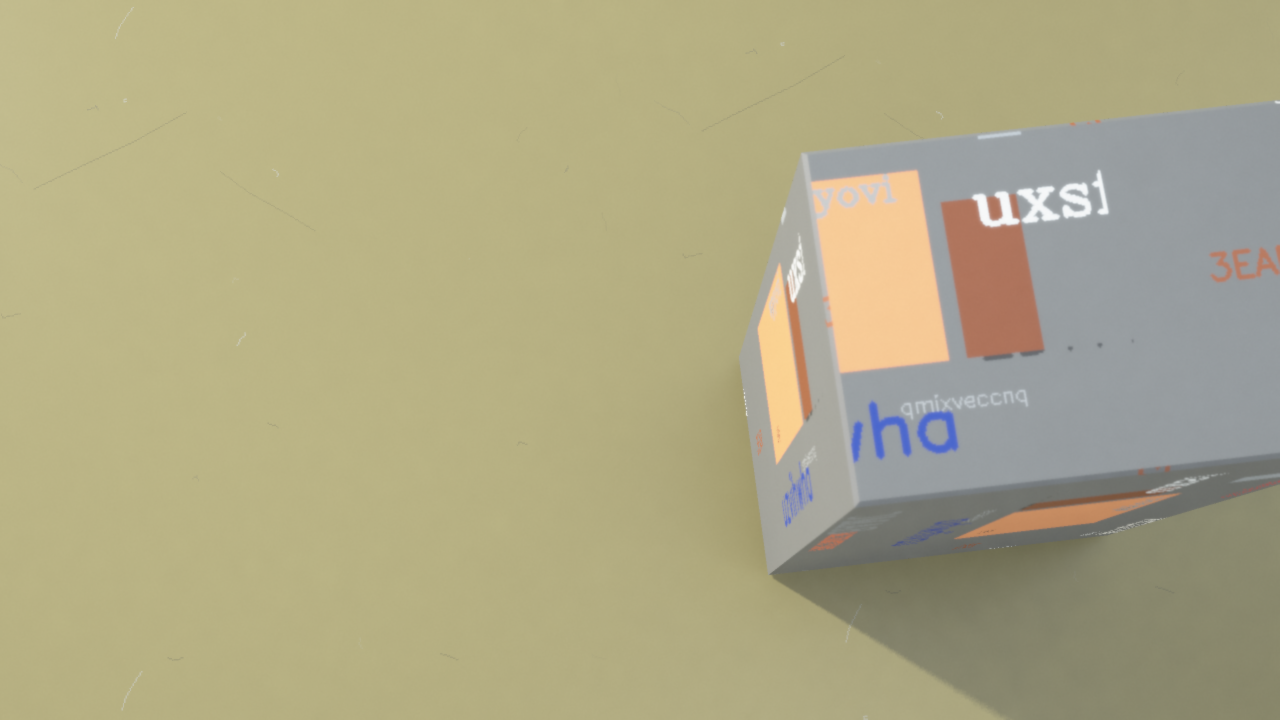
distance from the spot at pixel 1031,512 to the box at 1017,336 (centimetres) = 5.7
camera proximity the box at 1017,336 vs the spot at pixel 68,681 = box at 1017,336
the spot at pixel 1135,396 distance from the spot at pixel 1215,625 (centimetres) = 17.4
viewer distance to the spot at pixel 1215,625 (centimetres) = 36.6
the spot at pixel 1031,512 vs the spot at pixel 1058,302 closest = spot at pixel 1058,302
sensor-to-spot at pixel 1135,396 distance (centimetres) = 22.1
the spot at pixel 807,331 depth (centimetres) = 24.7
